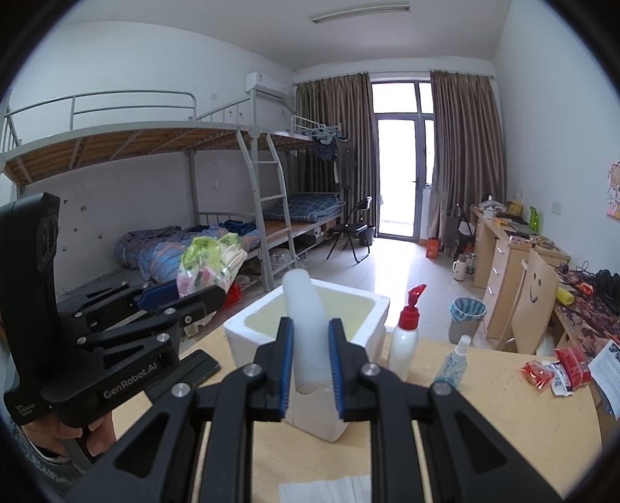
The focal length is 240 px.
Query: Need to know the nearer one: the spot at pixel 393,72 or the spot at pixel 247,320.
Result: The spot at pixel 247,320.
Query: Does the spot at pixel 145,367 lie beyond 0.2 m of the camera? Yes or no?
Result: No.
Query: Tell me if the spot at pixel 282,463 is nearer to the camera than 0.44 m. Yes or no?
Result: Yes.
